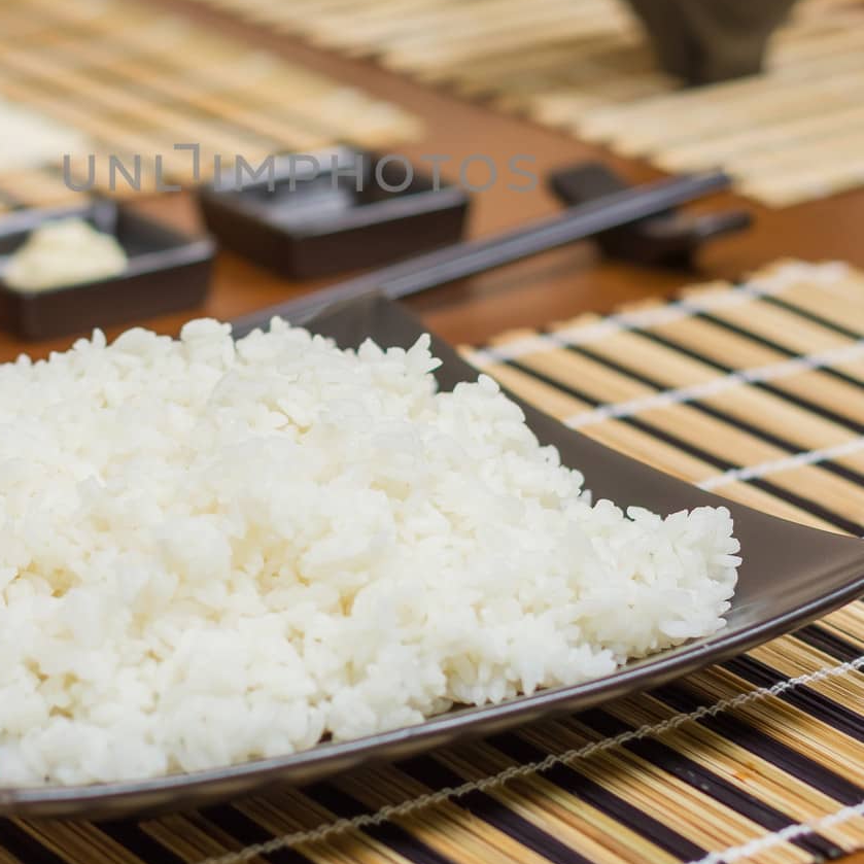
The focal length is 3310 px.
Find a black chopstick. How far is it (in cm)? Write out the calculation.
Position in the image: (500, 247)
Edges: (233, 326), (727, 178)
Span in pixels = sqrt((727 - 233)^2 + (326 - 178)^2) = 516 px
Actual span ≈ 15.3 cm
Depth = focal length * actual span / span in pixels = 3310 * 15.3 / 516 = 98.1 cm
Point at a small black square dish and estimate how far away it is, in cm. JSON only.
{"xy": [73, 304], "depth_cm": 97.0}
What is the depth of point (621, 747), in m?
0.763
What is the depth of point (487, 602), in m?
0.733
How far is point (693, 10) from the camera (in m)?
1.161
